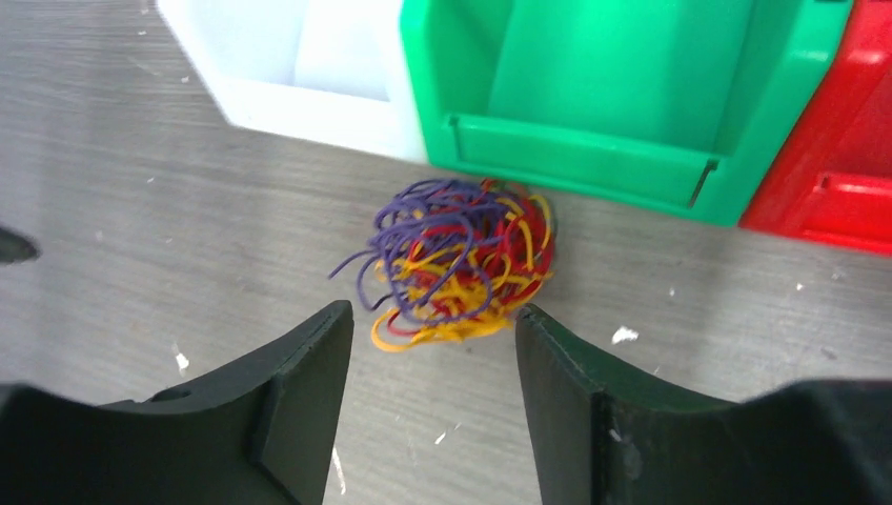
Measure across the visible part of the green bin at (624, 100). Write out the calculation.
True span ≈ 12.0 cm
Edge pixels: (419, 112), (801, 112)
Apparent span = 801 - 419 = 382 px
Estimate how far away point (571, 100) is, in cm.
20.3
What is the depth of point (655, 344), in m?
0.20
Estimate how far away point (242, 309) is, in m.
0.28
